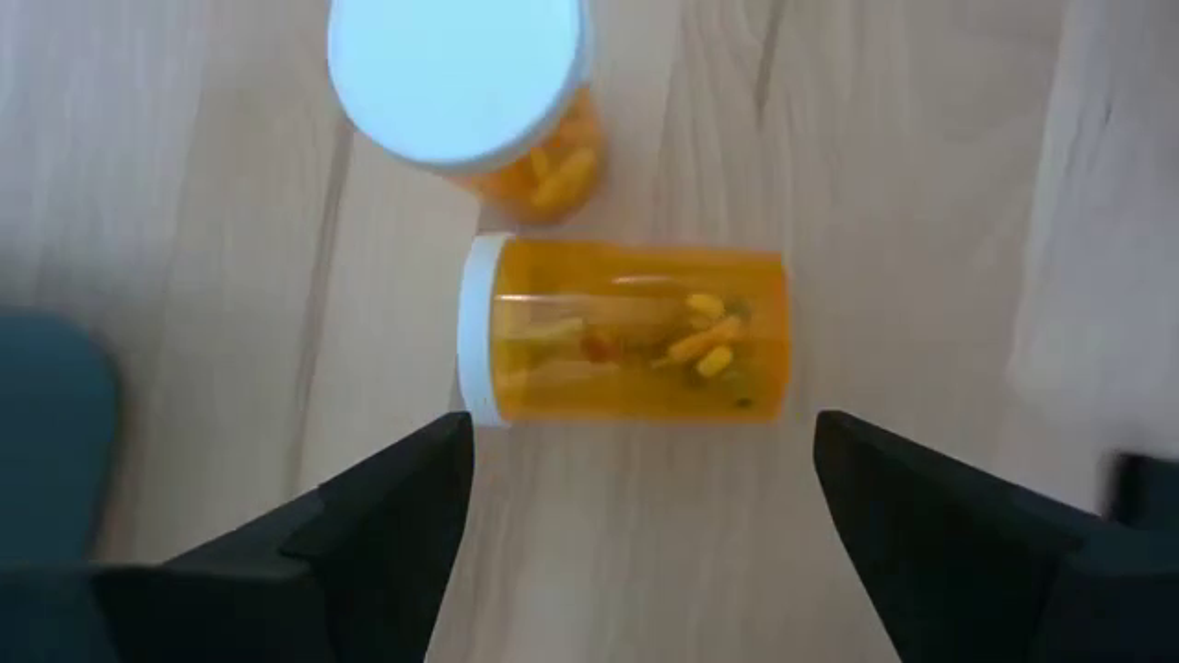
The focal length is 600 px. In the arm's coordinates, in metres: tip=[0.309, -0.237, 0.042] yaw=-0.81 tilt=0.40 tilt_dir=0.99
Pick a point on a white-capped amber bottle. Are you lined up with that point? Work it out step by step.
White-capped amber bottle: at (616, 332)
Going straight down, the gripper lands at: (650, 428)
Error right in the picture: about -0.008 m
Error up in the picture: about 0.021 m
Picture right, in the arm's axes = (cos(yaw), sin(yaw)) = (cos(-0.81), sin(-0.81)) = (0.689, -0.724)
Picture up, in the arm's axes = (-sin(yaw), cos(yaw)) = (0.724, 0.689)
Move = error right * picture right + error up * picture up = -0.008 * (0.689, -0.724) + 0.021 * (0.724, 0.689) = (0.010, 0.020) m
New position = tip + move = (0.309, -0.237) + (0.010, 0.020) = (0.319, -0.217) m
Distance to move = sqrt(0.010^2 + 0.020^2) = 0.022 m
Lined up (within 0.02 m)? 0.022 >= 0.02, so no
